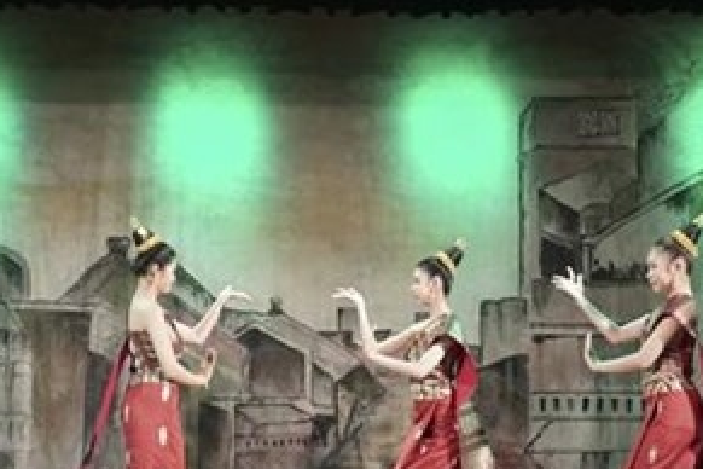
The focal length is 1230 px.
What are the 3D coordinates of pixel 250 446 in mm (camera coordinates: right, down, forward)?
(-679, 1414, 8181)

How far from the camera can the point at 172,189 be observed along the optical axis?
8.61m

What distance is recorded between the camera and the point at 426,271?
4782 mm

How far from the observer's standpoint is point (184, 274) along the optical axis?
8.47m

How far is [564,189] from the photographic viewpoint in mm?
8613

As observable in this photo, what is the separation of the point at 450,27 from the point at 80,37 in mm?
2626

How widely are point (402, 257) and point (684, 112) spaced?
86.1 inches

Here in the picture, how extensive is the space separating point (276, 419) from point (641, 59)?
11.7ft

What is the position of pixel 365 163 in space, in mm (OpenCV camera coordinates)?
(100, -500, 8739)

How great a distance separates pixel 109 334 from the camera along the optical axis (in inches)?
329

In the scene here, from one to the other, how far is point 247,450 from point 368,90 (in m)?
2.67

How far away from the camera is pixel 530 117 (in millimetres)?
8722

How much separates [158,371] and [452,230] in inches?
173

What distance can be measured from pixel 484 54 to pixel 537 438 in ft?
8.92

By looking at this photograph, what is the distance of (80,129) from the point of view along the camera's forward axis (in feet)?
28.4

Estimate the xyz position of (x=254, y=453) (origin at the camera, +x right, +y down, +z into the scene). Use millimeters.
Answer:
(-645, 1458, 8157)

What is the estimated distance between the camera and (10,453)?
26.5 feet

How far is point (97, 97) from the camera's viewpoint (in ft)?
28.6
